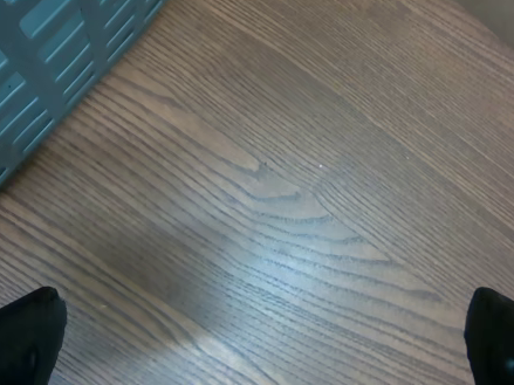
How far is the large grey plastic basket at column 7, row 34 laterally from where the fingertips are? -> 8.5 cm left
How far does the hand have to reach forward to get level with the large grey plastic basket? -> approximately 6.5 cm
What is the up/down distance the TCP must travel in the tool frame to align with the large grey plastic basket? -> 5.9 cm up
